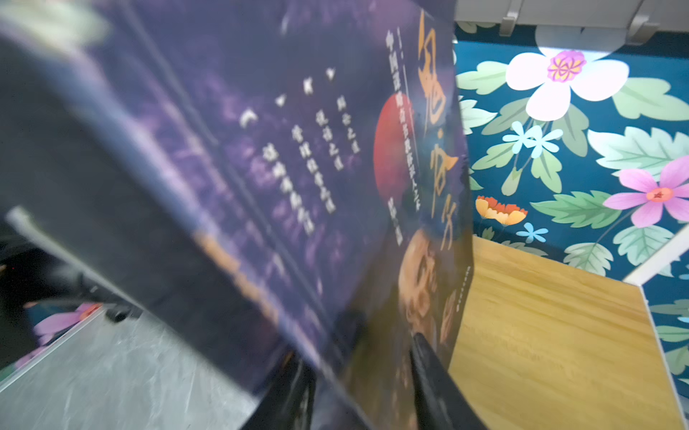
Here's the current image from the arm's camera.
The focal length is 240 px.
- Tell me the distance from the viewpoint to the spot at pixel <641, 168>. Roughly is fine. Reply in plain English.
- Close to 231 millimetres.
- Give me the depth of the spot at pixel <621, 65>. Roughly is fine. Reply in plain English.
- Looks like 201 millimetres.
- What is the depth separation between the spot at pixel <543, 79> and the spot at pixel <501, 171>, the farther of the two? Roughly is fine. Reply in plain English.
- Estimated 70 millimetres.
- Which is further off, the spot at pixel <124, 357> or the spot at pixel <367, 118>? Reply in plain English.
- The spot at pixel <124, 357> sits farther back.
